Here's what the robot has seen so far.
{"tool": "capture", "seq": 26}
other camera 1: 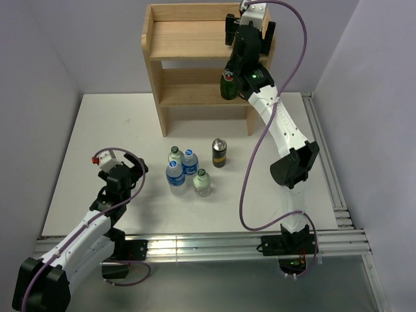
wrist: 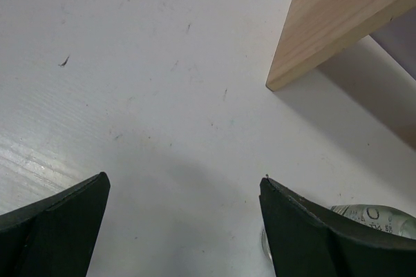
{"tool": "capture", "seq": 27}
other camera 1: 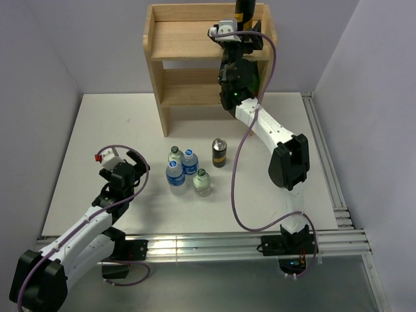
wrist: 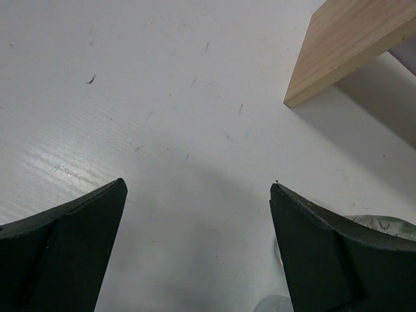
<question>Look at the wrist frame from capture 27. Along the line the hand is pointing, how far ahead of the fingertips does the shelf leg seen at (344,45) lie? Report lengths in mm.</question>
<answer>Approx. 186 mm.</answer>
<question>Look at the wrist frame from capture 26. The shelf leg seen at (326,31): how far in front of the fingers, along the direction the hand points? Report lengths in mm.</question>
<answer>Approx. 197 mm.</answer>
